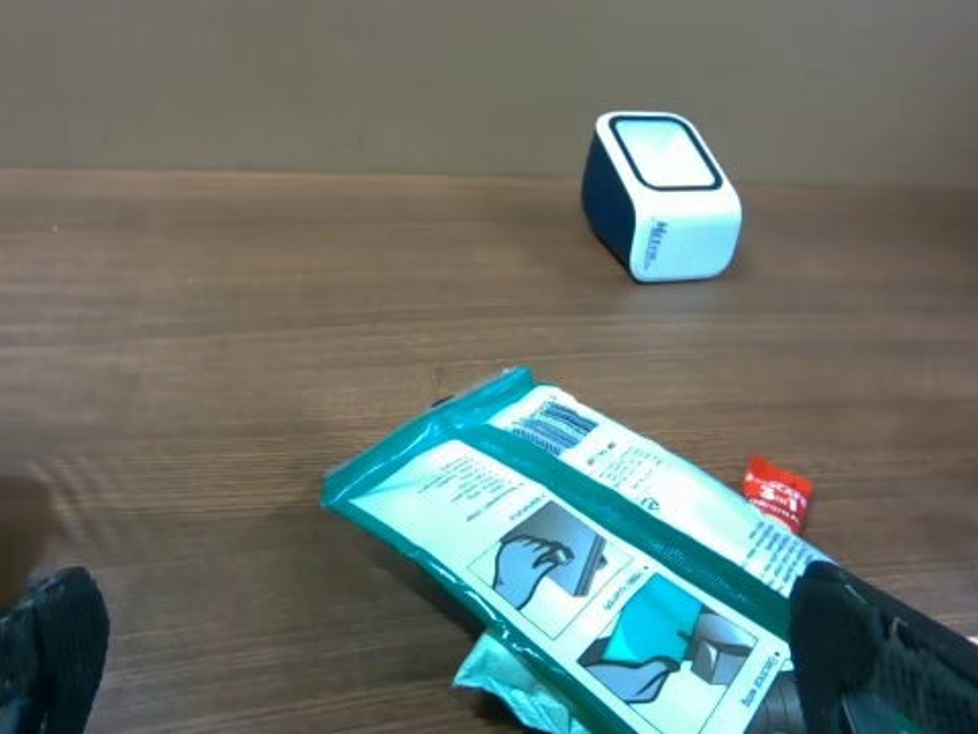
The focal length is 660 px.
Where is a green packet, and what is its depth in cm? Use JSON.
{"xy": [640, 624], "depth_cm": 22.0}
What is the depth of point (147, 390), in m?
0.355
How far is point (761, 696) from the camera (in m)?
0.202
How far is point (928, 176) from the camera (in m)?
0.703
